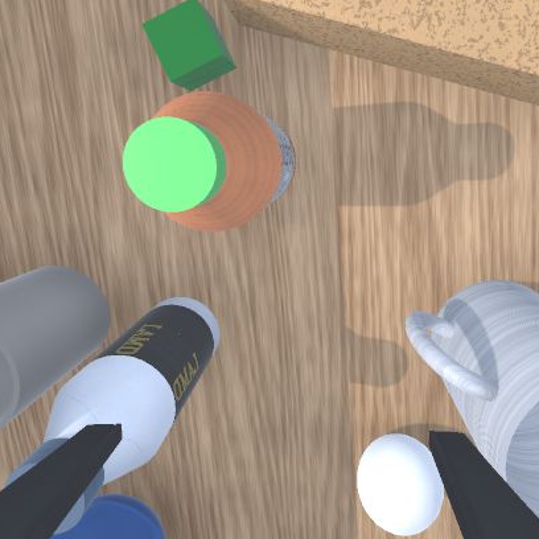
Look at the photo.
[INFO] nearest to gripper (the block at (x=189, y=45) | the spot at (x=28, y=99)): The block at (x=189, y=45)
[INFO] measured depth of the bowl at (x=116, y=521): 12.0 inches
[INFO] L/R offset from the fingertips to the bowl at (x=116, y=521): 5.8 inches to the left
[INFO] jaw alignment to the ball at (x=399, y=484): 2.3 inches to the right, 5.1 inches down
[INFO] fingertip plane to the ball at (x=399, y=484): 5.2 inches
